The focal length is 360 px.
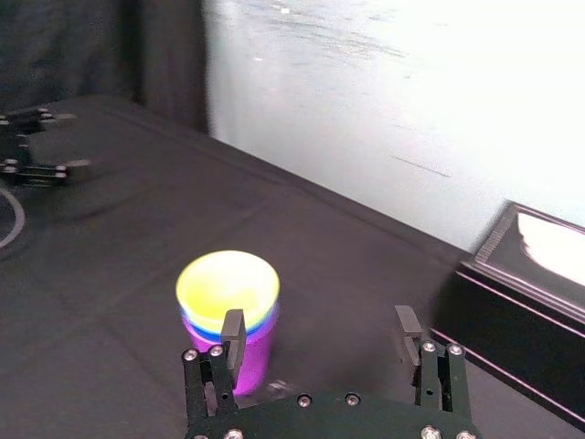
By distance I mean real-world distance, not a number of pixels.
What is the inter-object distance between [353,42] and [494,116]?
11.58 inches

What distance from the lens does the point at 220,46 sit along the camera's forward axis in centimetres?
92.4

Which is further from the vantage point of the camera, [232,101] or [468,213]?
[232,101]

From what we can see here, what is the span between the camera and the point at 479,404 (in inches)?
11.27

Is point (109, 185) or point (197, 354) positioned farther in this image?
point (109, 185)

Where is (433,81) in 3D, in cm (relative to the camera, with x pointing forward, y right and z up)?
(61.7, 23.7, 24.7)

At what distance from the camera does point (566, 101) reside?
1.668 feet

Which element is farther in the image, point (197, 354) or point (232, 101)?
point (232, 101)

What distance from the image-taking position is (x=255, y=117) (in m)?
0.959

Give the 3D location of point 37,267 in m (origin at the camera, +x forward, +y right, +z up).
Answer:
(0.381, -0.277, -0.045)

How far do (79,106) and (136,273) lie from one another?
1.807 ft

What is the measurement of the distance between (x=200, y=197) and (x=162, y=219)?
0.066 m

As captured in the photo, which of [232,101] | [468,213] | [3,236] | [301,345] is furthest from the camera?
[232,101]

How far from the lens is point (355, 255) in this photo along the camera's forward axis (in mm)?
421

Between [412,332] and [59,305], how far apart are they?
0.335 meters

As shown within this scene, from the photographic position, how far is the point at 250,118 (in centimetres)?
97.2

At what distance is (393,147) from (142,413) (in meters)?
0.628

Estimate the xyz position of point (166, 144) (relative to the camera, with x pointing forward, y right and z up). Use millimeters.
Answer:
(630, -227, 143)

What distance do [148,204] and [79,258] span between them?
0.382 ft

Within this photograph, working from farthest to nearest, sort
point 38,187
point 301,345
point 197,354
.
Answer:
point 38,187 → point 301,345 → point 197,354

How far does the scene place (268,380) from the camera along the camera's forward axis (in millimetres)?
295

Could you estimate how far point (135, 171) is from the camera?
0.550 m

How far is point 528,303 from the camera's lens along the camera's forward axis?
0.256 metres
